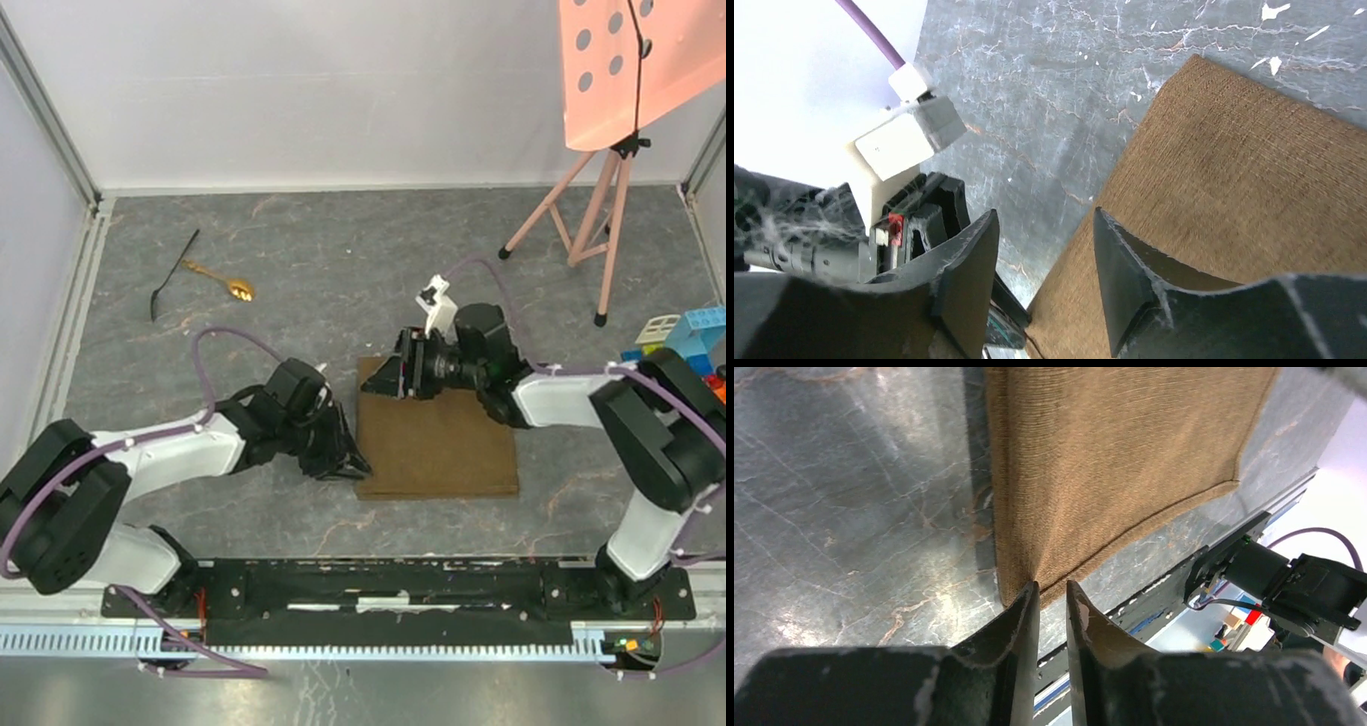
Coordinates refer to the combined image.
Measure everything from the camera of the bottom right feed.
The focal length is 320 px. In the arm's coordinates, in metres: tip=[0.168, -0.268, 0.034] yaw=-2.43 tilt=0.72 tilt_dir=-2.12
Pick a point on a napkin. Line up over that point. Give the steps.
Napkin: at (1121, 456)
Where the gripper would land: (1028, 568)
Gap right in the image ~ 0.066 m
Gap up in the image ~ 0.038 m
Image right, in the arm's axes = (cos(yaw), sin(yaw)) = (cos(-2.43), sin(-2.43)) = (-0.757, -0.653)
Image up, in the arm's axes = (-sin(yaw), cos(yaw)) = (0.653, -0.757)
Move = gap right * image right + gap up * image up = 0.066 * (-0.757, -0.653) + 0.038 * (0.653, -0.757) = (-0.025, -0.072) m
Goal = tip + move = (0.168, -0.268) + (-0.025, -0.072) = (0.143, -0.340) m
Length of the move = sqrt((-0.025)**2 + (-0.072)**2) = 0.076 m
Lined up to begin with (within 0.02 m)? 0.076 >= 0.02, so no
